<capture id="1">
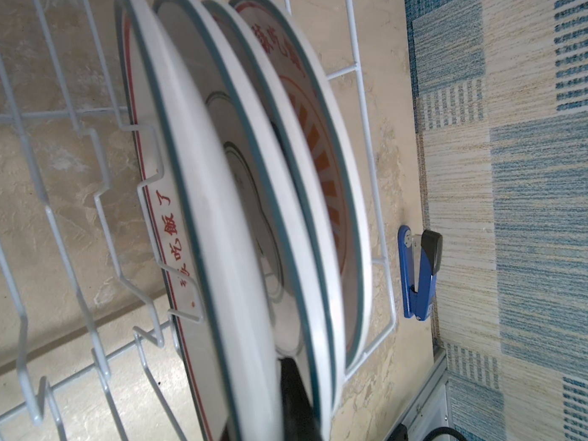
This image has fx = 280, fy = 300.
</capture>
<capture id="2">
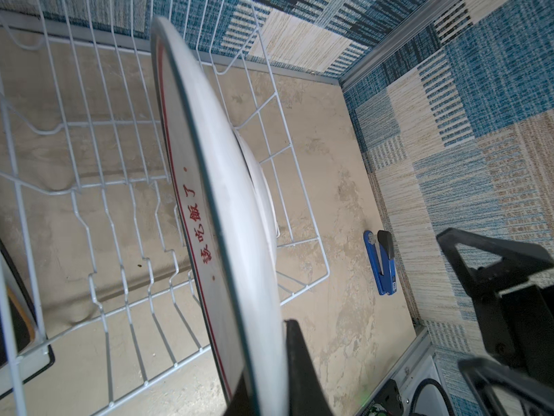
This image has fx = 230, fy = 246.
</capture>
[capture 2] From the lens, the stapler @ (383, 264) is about 58.1 centimetres away.
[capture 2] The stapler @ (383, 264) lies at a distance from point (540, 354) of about 42.0 centimetres.
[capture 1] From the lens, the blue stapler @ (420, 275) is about 50.0 centimetres away.
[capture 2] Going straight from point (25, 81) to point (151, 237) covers 24.0 centimetres.
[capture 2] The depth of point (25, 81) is 29.6 centimetres.
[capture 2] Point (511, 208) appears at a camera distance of 48.9 centimetres.
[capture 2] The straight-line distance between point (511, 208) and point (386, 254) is 26.8 centimetres.
